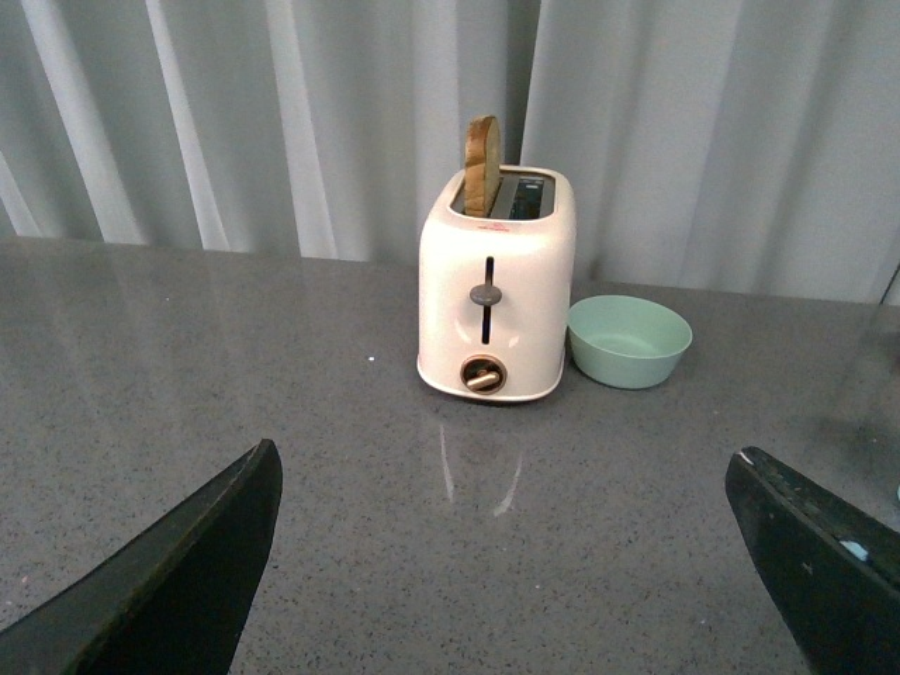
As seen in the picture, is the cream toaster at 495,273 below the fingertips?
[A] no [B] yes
A
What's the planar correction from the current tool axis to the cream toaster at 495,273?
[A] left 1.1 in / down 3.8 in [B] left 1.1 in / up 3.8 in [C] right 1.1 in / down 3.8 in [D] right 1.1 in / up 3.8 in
C
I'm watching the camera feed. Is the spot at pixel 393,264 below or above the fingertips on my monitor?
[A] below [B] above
B
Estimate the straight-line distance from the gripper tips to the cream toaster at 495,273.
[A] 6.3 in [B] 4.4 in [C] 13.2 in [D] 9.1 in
C
